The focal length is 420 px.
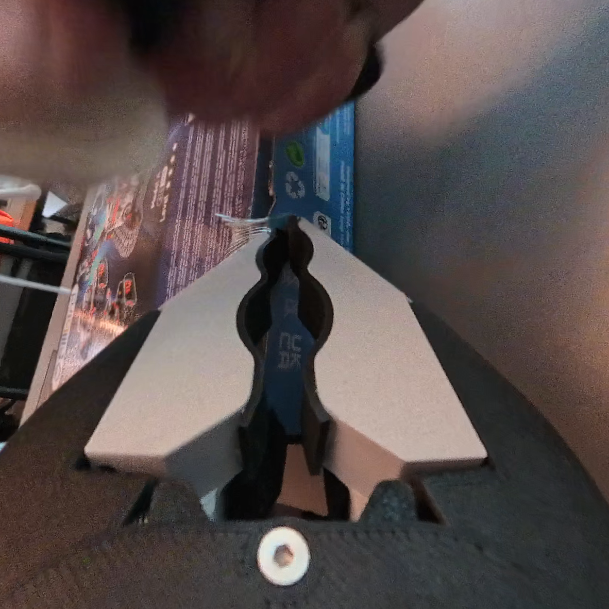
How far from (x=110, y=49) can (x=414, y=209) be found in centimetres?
12.5

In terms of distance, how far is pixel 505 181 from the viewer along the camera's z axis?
142 mm

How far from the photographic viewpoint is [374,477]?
0.069 meters

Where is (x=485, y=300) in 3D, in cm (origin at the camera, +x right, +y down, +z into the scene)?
(5.9, -0.3, 14.0)

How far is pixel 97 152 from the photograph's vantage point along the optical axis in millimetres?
83

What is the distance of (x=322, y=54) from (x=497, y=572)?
0.105m

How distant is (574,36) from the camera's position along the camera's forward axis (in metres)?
0.134

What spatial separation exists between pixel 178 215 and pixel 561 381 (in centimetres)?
15.5

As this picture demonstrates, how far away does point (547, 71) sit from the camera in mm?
138

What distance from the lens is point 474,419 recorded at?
0.073 meters

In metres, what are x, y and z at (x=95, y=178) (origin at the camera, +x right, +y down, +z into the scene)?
(-0.046, -0.028, 0.087)

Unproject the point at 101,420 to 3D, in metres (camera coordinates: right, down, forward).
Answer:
(-0.034, 0.019, 0.070)

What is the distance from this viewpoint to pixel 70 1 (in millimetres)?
64

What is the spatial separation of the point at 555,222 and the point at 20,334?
155.4 cm

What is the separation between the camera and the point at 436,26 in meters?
0.176

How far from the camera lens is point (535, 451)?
69mm
